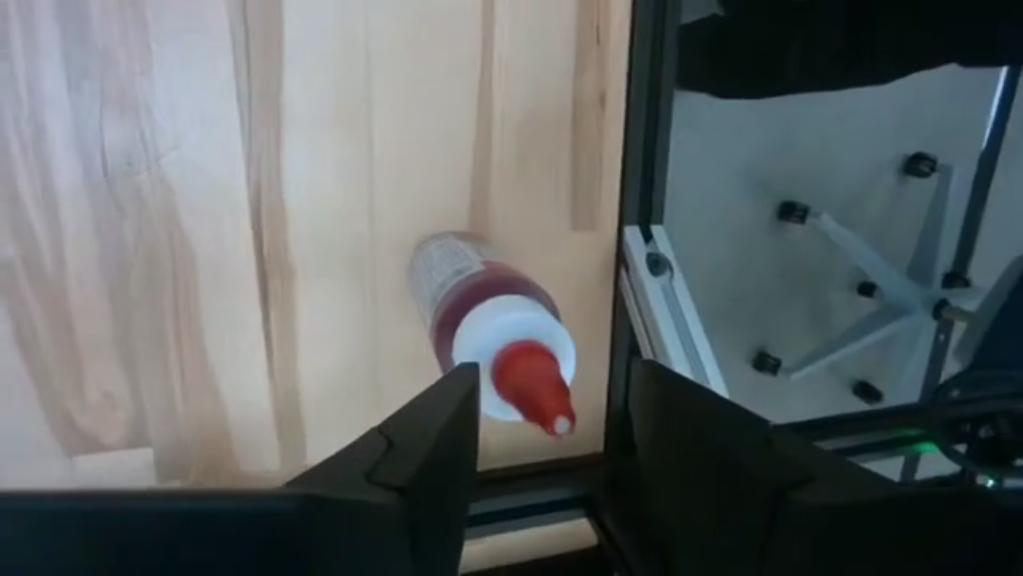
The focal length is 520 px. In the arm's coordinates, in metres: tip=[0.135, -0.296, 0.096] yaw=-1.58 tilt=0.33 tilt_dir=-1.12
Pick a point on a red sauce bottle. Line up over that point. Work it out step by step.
Red sauce bottle: at (480, 312)
Going straight down, the gripper lands at: (557, 378)
Offset right in the image ~ -0.011 m
Offset up in the image ~ 0.010 m
Image right, in the arm's axes = (cos(yaw), sin(yaw)) = (cos(-1.58), sin(-1.58)) = (-0.009, -1.000)
Image up, in the arm's axes = (-sin(yaw), cos(yaw)) = (1.000, -0.009)
Move = offset right * image right + offset up * image up = -0.011 * (-0.009, -1.000) + 0.010 * (1.000, -0.009) = (0.010, 0.011) m
Goal = tip + move = (0.135, -0.296) + (0.010, 0.011) = (0.145, -0.285) m
Distance to move = sqrt(0.010**2 + 0.011**2) = 0.015 m
Lined up to begin with (within 0.02 m)? 0.015 < 0.02, so yes
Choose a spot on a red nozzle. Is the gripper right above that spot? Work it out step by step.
Red nozzle: at (537, 384)
Going straight down, the gripper lands at: (557, 378)
Offset right in the image ~ -0.004 m
Offset up in the image ~ -0.001 m
Image right, in the arm's axes = (cos(yaw), sin(yaw)) = (cos(-1.58), sin(-1.58)) = (-0.009, -1.000)
Image up, in the arm's axes = (-sin(yaw), cos(yaw)) = (1.000, -0.009)
Move = offset right * image right + offset up * image up = -0.004 * (-0.009, -1.000) + (-0.001) * (1.000, -0.009) = (-0.001, 0.004) m
Goal = tip + move = (0.135, -0.296) + (-0.001, 0.004) = (0.134, -0.292) m
Distance to move = sqrt((-0.001)**2 + 0.004**2) = 0.004 m
Lined up (within 0.02 m)? 0.004 < 0.02, so yes
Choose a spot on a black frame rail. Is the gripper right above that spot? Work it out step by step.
Black frame rail: at (644, 160)
Going straight down, the gripper lands at: (557, 378)
Offset right in the image ~ 0.083 m
Offset up in the image ~ 0.052 m
Image right, in the arm's axes = (cos(yaw), sin(yaw)) = (cos(-1.58), sin(-1.58)) = (-0.009, -1.000)
Image up, in the arm's axes = (-sin(yaw), cos(yaw)) = (1.000, -0.009)
Move = offset right * image right + offset up * image up = 0.083 * (-0.009, -1.000) + 0.052 * (1.000, -0.009) = (0.051, -0.083) m
Goal = tip + move = (0.135, -0.296) + (0.051, -0.083) = (0.186, -0.379) m
Distance to move = sqrt(0.051**2 + (-0.083)**2) = 0.097 m
Lined up (within 0.02 m)? 0.097 >= 0.02, so no
